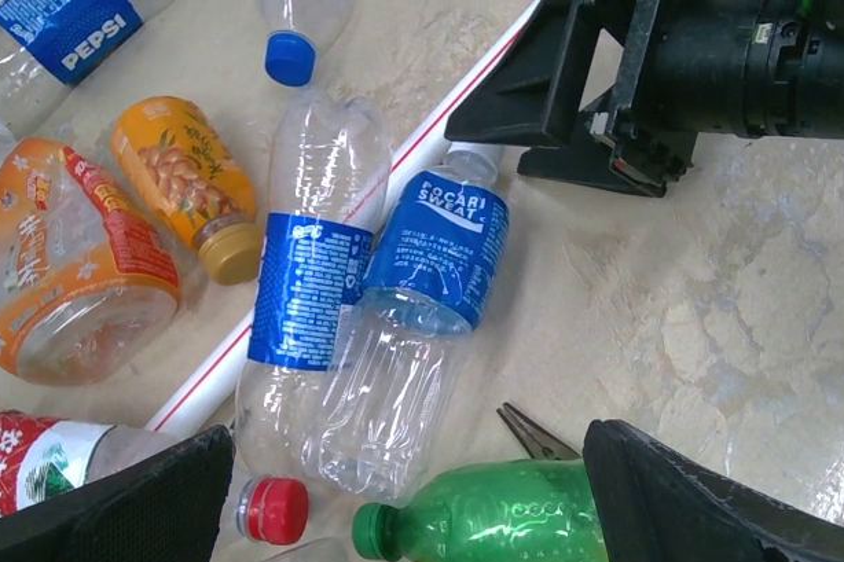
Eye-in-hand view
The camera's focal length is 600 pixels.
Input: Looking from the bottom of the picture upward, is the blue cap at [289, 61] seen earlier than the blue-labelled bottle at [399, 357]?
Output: no
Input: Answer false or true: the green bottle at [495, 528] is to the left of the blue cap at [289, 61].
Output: false
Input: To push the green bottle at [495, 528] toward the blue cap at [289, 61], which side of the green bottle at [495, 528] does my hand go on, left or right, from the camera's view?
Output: right
